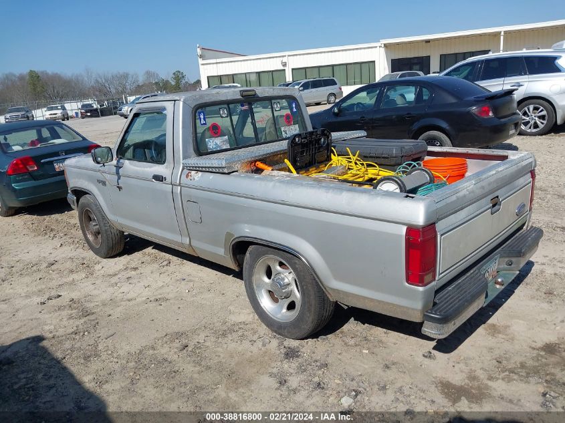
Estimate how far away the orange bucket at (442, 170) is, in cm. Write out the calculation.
Endpoints: (422, 166), (467, 166)
Real size ≈ 37.2 cm
Apparent size = 467 − 422 = 45 px
Focal length ≈ 470 px
Distance from the camera = focal length × real size ÷ apparent size = 470 × 37.2 ÷ 45 = 388.5 cm
